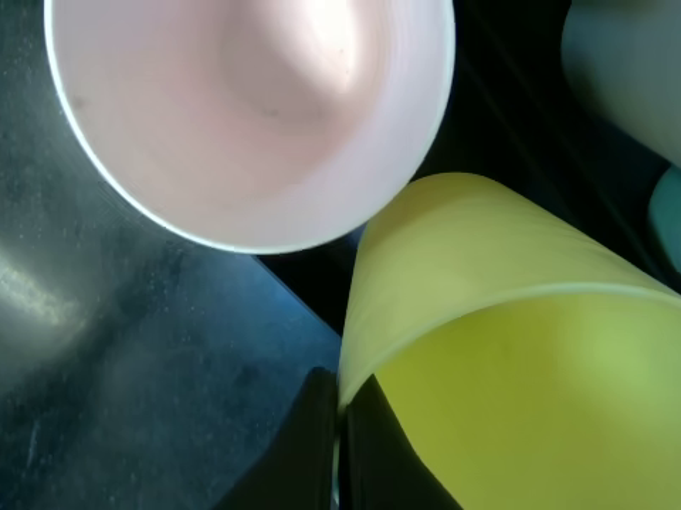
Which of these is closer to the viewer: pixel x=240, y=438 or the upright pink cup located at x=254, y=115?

That would be the upright pink cup located at x=254, y=115.

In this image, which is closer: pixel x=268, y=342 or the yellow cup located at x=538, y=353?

The yellow cup located at x=538, y=353 is nearer the lens.

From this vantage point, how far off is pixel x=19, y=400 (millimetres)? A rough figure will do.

I'd say 217 mm.

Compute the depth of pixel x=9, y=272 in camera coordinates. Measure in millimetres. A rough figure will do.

191 mm or so.

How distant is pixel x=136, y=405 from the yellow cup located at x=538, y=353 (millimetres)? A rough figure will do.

Close to 186 mm.

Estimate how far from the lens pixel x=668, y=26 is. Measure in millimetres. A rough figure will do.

Approximately 97 mm.

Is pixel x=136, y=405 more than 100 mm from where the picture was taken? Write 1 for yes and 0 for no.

1

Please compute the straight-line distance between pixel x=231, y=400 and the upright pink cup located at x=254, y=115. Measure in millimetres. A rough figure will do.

Just about 140 mm.

